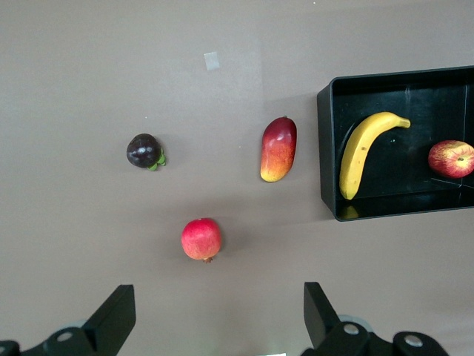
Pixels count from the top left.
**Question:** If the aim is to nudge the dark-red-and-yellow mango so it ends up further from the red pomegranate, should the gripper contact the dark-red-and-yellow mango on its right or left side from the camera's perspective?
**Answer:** Left

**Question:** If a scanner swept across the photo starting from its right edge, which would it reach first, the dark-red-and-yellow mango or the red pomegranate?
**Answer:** The dark-red-and-yellow mango

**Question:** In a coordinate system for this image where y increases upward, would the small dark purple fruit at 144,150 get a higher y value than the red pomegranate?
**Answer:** Yes

